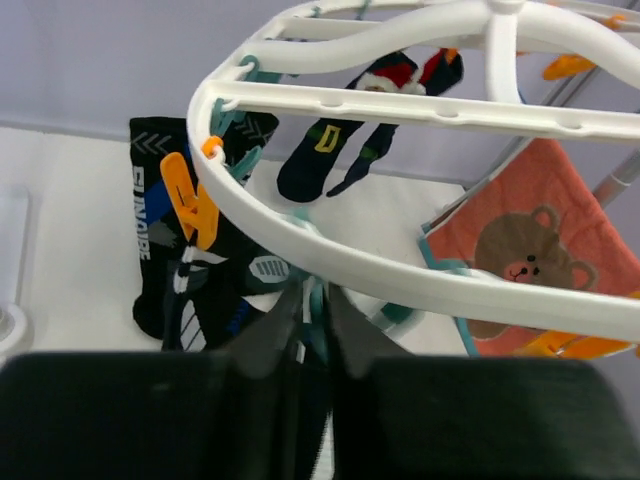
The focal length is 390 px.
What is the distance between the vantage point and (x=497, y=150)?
2.599 feet

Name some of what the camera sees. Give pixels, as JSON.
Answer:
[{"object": "teal clip", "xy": [318, 305]}, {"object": "orange clip", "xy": [191, 200]}]

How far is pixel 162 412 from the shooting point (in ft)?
0.104

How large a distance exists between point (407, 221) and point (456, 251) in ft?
0.360

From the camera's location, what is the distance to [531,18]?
0.713 feet

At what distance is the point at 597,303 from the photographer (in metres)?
0.122

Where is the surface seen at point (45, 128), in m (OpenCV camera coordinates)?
(-0.393, -0.162, 0.554)

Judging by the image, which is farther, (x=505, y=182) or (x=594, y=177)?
(x=594, y=177)

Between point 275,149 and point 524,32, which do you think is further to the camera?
point 275,149

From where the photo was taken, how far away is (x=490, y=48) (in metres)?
0.205

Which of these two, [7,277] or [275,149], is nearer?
[7,277]

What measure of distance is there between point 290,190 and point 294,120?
133mm

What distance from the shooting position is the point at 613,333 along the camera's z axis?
12.4 centimetres

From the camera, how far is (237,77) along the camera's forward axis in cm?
18.6

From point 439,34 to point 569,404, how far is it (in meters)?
0.222

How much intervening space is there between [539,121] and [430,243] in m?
0.448

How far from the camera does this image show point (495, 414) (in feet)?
0.104

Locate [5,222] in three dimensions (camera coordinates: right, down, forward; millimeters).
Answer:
(-338, -21, 416)
